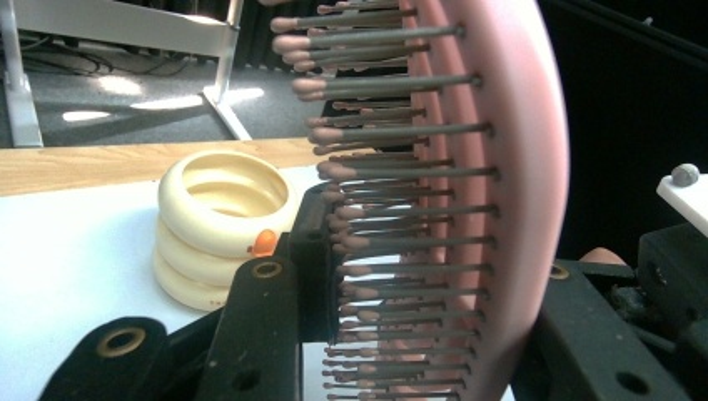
Q: Find the depth of the spot at pixel (658,24).
Options: 83.3 cm | 7.9 cm | 38.0 cm | 17.3 cm
A: 83.3 cm
Q: Which lies at a shorter distance from the camera: the spot at pixel (159,162) or the spot at pixel (481,335)?
Options: the spot at pixel (159,162) | the spot at pixel (481,335)
A: the spot at pixel (481,335)
Q: whats closer to the camera the spot at pixel (179,62) or the spot at pixel (182,304)
Options: the spot at pixel (182,304) | the spot at pixel (179,62)
A: the spot at pixel (182,304)
